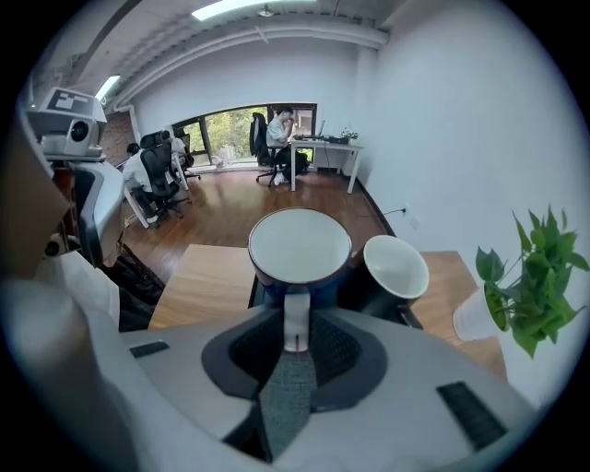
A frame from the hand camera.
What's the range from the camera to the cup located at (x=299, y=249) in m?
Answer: 0.10 meters
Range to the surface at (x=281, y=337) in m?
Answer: 0.09 meters
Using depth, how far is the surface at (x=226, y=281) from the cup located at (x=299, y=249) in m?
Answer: 0.21 meters
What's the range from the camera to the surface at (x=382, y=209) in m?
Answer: 1.64 meters
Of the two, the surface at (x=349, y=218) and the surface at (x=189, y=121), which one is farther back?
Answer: The surface at (x=189, y=121)
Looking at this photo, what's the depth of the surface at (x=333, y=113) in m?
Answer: 2.23 meters
